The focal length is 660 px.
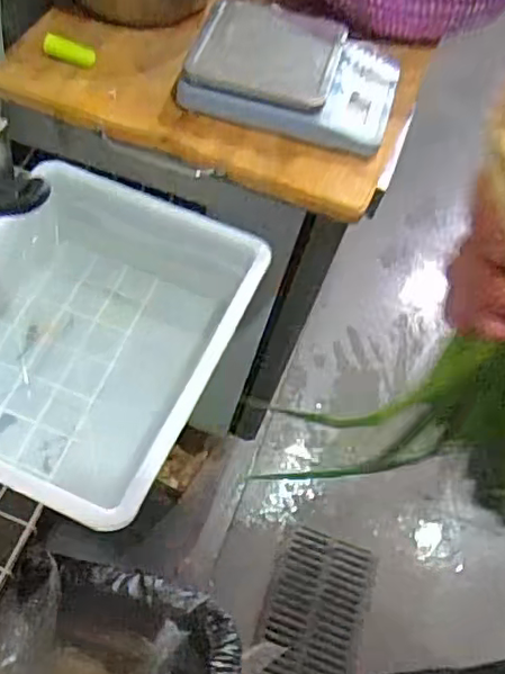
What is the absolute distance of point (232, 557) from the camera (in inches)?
52.85

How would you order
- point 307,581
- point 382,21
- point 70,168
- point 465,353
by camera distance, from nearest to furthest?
point 465,353
point 70,168
point 382,21
point 307,581

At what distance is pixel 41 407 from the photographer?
2.072ft

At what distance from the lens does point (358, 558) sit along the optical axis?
4.564 ft

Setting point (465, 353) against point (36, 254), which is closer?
point (465, 353)

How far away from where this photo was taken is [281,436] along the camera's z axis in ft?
5.051

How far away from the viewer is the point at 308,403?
1581 mm

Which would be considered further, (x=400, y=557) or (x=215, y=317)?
(x=400, y=557)

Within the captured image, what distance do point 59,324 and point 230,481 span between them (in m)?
0.780

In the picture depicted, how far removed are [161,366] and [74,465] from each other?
152 mm

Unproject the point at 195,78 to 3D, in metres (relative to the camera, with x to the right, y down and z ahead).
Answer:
(-0.069, -0.261, 0.740)

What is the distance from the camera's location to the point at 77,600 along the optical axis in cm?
70.5

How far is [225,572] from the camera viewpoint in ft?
4.357

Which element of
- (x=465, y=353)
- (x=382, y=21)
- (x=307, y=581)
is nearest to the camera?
(x=465, y=353)

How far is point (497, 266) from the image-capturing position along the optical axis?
359mm

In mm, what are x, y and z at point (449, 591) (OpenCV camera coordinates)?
(389, 530, 1363)

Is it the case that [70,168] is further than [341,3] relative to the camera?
No

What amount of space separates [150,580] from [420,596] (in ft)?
2.664

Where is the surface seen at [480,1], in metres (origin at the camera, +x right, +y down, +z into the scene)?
(0.246, -0.370, 0.892)

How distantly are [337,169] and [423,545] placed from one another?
0.921 metres

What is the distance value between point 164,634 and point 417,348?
1211 mm

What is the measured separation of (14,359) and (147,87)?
1.124 feet

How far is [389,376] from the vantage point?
1.670m
